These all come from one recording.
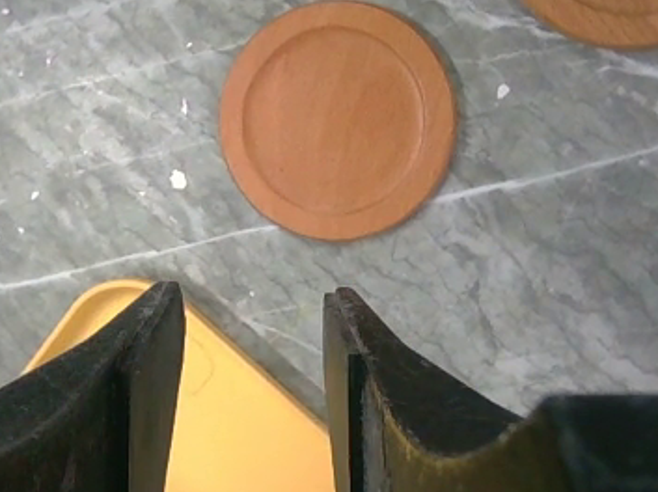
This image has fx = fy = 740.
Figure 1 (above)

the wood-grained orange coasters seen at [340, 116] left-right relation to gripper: Right.
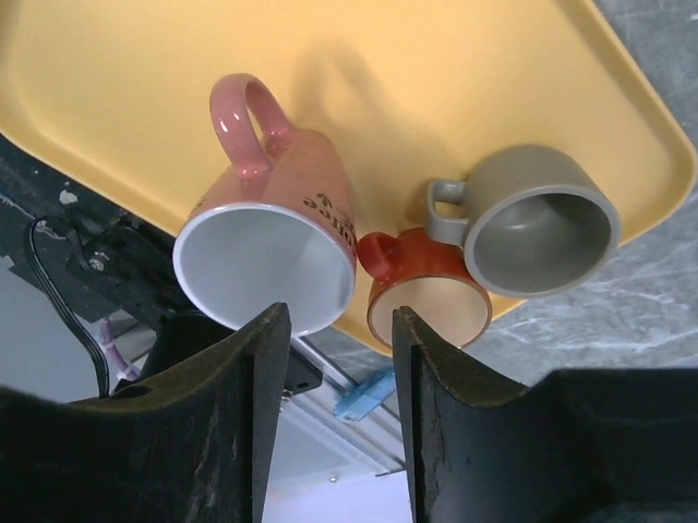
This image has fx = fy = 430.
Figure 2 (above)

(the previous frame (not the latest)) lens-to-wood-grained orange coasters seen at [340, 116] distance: 10.8 inches.
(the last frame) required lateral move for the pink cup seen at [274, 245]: Left.
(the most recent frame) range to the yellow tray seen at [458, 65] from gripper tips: 4.8 inches.
